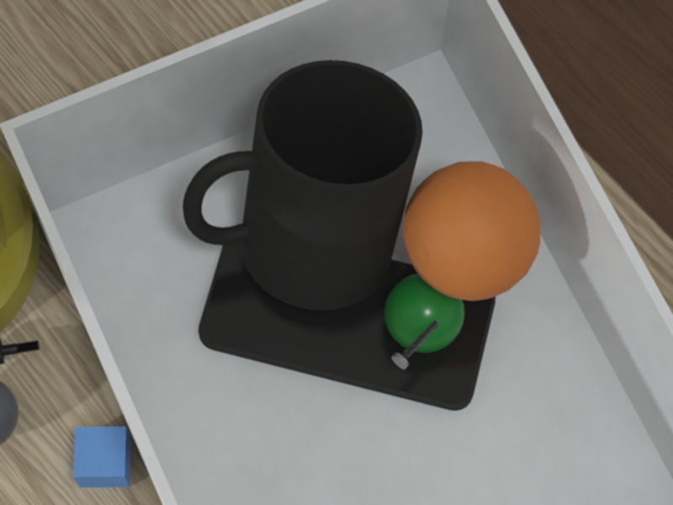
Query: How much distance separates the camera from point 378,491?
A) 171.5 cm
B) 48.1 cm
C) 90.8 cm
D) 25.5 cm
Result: C)
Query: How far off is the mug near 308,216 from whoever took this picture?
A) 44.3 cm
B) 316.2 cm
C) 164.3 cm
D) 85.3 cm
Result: D)
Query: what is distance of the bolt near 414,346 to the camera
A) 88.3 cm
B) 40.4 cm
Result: A)
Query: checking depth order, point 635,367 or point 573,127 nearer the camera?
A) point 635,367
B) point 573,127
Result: A)
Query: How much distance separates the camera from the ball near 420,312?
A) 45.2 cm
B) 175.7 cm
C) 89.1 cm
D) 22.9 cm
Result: C)
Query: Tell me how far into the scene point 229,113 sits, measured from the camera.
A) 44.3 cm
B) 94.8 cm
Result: B)
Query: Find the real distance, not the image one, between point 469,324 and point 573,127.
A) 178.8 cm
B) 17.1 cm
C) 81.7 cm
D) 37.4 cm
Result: C)
